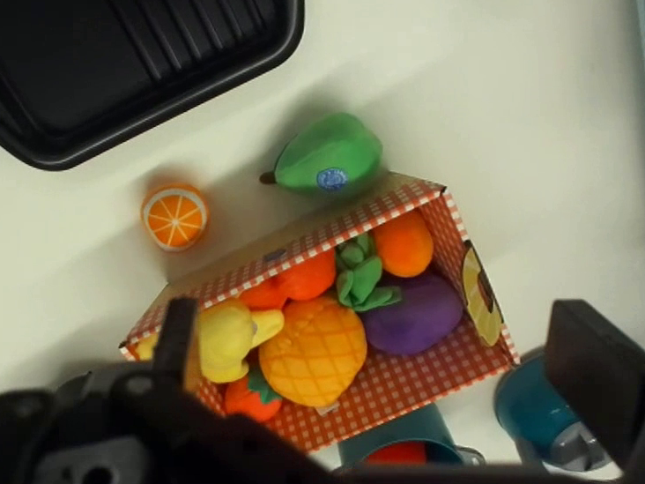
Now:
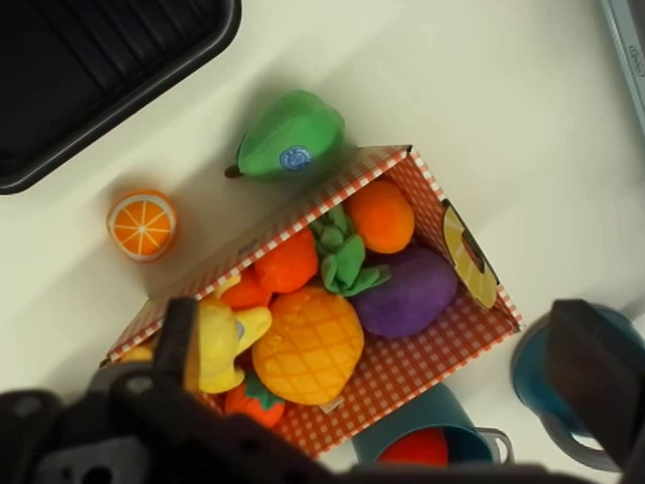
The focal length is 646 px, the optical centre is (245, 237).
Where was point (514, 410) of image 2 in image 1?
[491, 432]
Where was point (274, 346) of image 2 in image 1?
[282, 348]
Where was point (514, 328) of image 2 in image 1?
[508, 363]
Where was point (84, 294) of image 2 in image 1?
[107, 271]
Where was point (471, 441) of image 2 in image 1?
[449, 456]
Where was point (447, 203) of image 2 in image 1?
[469, 244]
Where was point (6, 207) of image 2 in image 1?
[47, 181]
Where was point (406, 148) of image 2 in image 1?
[440, 188]
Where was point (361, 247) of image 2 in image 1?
[379, 268]
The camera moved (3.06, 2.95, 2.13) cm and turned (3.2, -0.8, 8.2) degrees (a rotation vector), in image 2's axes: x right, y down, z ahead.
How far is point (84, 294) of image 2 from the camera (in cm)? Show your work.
In image 1: (107, 271)
Lens distortion: small
Corrected for the turn = (107, 271) rotated by (-3.2, 0.8, -8.2) degrees = (125, 326)
Parallax in x = 125 - 84 = 41 px
Pixels from centre = 125 - 245 = -120 px
Depth = (focal length * move right - pixels from centre * move ahead) / parallax = (646 * 3.06 - (-120) * 2.13) / 41 = (1976.76 - (-255.6)) / 41 = 2232.36 / 41 = 54.4 cm
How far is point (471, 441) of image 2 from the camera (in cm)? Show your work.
In image 1: (449, 456)
Lens distortion: small
Corrected for the turn = (449, 456) rotated by (-3.2, 0.8, -8.2) degrees = (496, 465)
Parallax in x = 496 - 471 = 25 px
Pixels from centre = 496 - 245 = 251 px
Depth = (focal length * move right - pixels from centre * move ahead) / parallax = (646 * 3.06 - 251 * 2.13) / 25 = (1976.76 - 534.63) / 25 = 1442.13 / 25 = 57.7 cm
